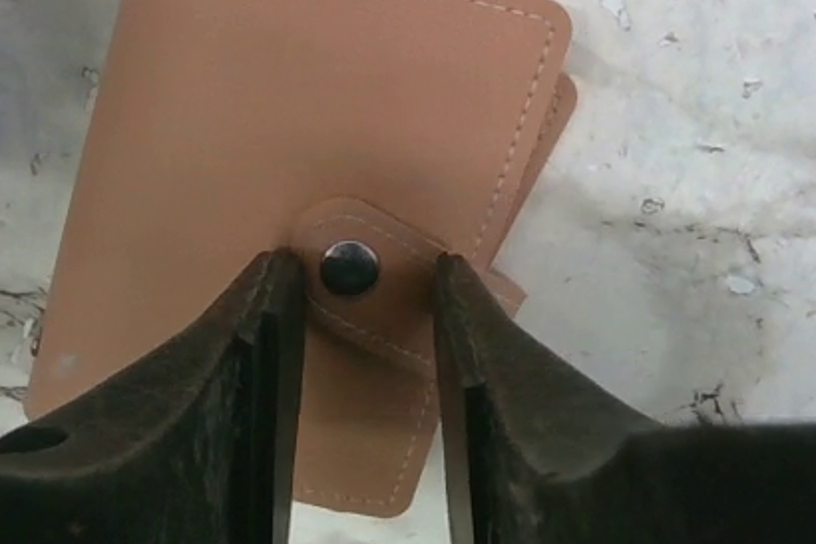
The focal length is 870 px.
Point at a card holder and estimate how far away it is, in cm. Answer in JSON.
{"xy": [333, 80], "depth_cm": 14.2}
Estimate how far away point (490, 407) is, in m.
0.082
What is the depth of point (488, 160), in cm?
14.5
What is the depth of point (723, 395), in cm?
16.9
